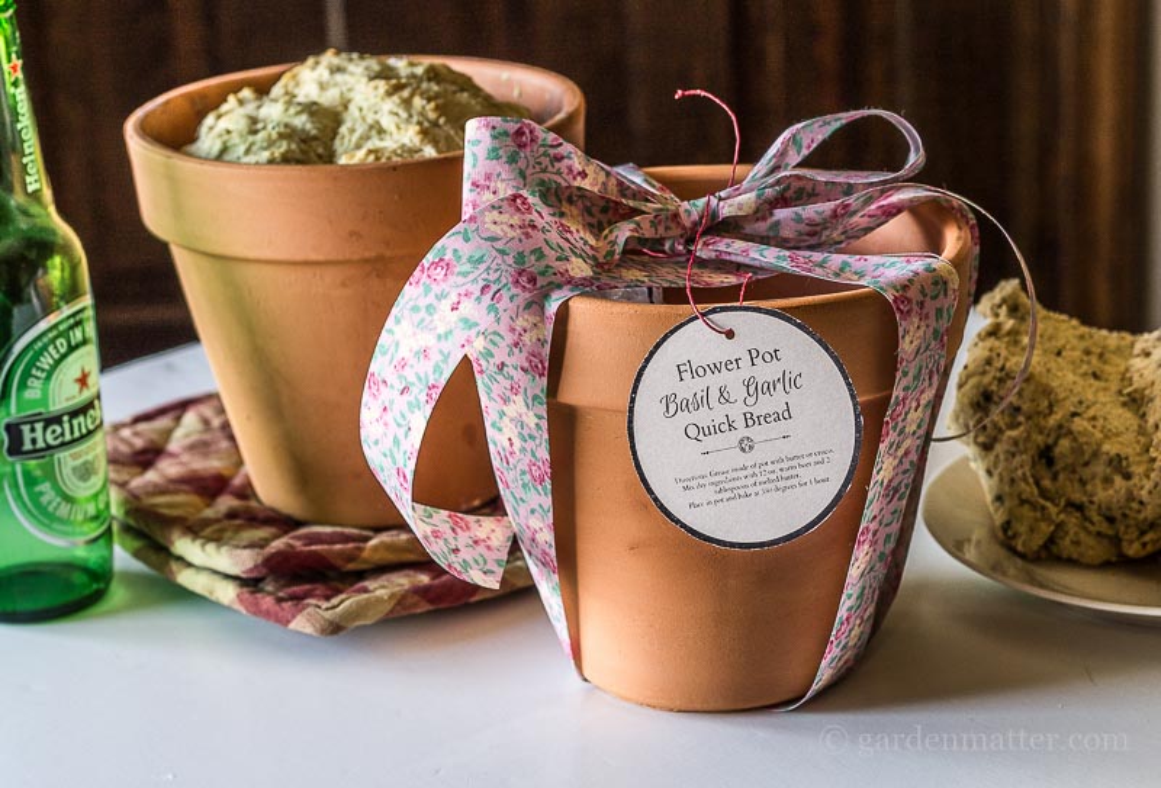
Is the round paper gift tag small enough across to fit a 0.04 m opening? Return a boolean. False
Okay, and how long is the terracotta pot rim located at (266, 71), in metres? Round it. Approx. 0.16 m
